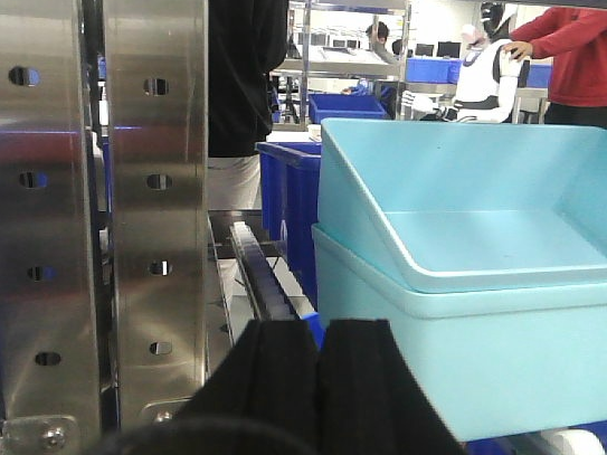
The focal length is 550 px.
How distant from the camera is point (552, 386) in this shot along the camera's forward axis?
373 mm

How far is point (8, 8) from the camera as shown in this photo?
23.7 centimetres

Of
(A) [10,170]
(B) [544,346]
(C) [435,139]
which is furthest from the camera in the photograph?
(C) [435,139]

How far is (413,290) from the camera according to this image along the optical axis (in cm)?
33.8

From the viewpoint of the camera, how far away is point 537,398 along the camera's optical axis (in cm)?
37.4

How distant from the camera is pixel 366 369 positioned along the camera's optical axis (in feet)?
0.327

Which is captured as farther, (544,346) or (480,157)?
(480,157)

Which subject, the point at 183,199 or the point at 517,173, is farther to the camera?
the point at 517,173

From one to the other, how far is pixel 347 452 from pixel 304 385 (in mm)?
19

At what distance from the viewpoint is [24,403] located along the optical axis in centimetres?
30.0

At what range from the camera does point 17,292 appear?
0.280m

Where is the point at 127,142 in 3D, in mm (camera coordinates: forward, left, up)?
(259, 82, 40)

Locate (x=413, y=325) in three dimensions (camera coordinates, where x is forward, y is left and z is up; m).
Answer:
(0.341, -0.067, -0.060)

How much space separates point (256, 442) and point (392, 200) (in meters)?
0.508

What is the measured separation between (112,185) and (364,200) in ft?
0.580

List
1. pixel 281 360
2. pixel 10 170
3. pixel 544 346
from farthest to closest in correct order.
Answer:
pixel 544 346 → pixel 10 170 → pixel 281 360

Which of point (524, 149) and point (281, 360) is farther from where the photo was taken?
point (524, 149)

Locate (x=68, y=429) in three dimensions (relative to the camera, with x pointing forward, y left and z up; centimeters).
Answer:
(31.5, 12.9, -11.1)

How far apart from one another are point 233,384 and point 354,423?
0.076 ft

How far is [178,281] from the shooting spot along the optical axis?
29.3 cm

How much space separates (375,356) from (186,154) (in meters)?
0.187

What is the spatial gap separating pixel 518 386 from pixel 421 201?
0.795ft

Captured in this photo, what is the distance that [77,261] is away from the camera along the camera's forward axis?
28.0 centimetres
